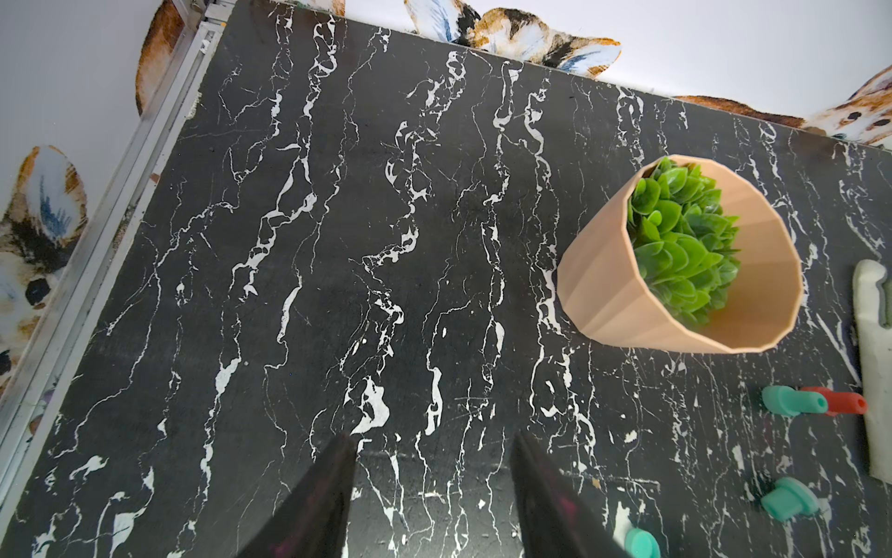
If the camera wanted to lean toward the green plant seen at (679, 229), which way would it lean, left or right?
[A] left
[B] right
[B] right
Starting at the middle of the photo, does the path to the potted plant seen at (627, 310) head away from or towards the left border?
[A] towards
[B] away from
[B] away from
